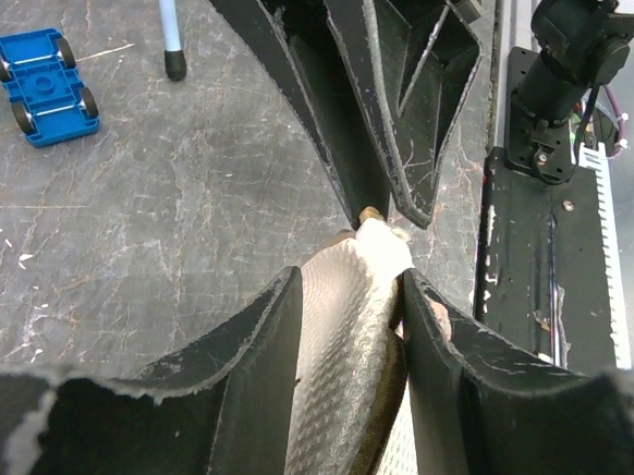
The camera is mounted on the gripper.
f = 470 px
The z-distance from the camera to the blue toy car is 0.386 metres.
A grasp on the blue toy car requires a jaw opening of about 0.055 metres.
